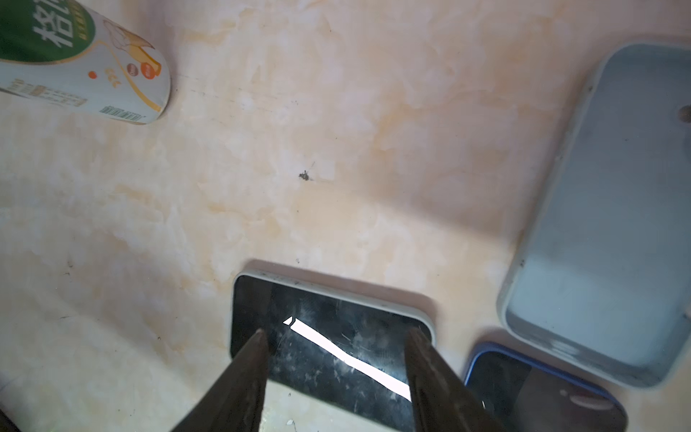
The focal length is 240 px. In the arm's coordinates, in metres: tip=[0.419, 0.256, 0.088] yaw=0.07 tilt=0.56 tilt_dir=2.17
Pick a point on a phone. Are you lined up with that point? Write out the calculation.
Phone: at (337, 335)
Spot straight below the gripper: (371, 288)
Gap right in the image ≈ -0.021 m
Gap up in the image ≈ -0.030 m
Image right, in the arm's axes = (cos(yaw), sin(yaw)) = (cos(0.07), sin(0.07)) = (0.998, 0.070)
Image up, in the arm's axes = (-sin(yaw), cos(yaw)) = (-0.070, 0.998)
Move = gap right · image right + gap up · image up = -0.021 · (0.998, 0.070) + (-0.030) · (-0.070, 0.998) = (-0.019, -0.031) m
New position = tip + move = (0.419, 0.256) + (-0.019, -0.031) = (0.400, 0.225) m
Distance to move = √((-0.019)² + (-0.031)²) = 0.036 m
Lined up (within 0.02 m)? 0.036 ≥ 0.02, so no
